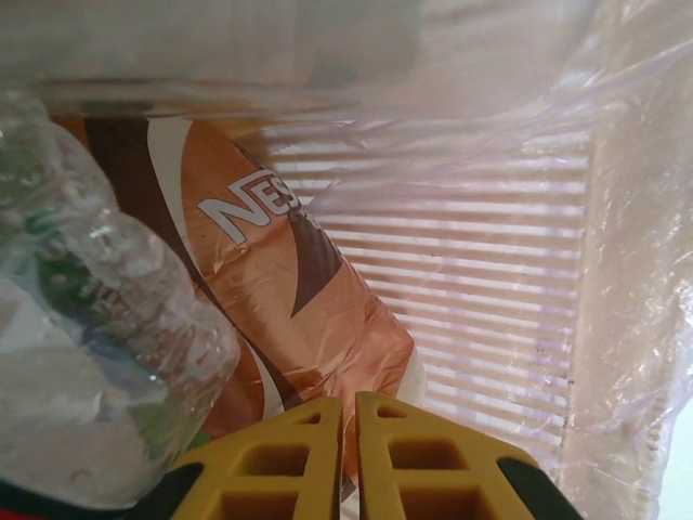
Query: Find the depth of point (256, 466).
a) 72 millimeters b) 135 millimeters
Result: a
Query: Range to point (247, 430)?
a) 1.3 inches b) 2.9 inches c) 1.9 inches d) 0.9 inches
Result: b
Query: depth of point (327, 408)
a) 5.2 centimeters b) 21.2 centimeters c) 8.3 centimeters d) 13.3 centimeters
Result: c
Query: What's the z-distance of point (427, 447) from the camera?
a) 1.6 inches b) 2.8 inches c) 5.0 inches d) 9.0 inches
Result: b
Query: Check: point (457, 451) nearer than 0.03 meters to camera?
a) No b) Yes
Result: a
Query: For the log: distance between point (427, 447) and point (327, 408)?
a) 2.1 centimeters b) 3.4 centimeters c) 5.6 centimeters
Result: a
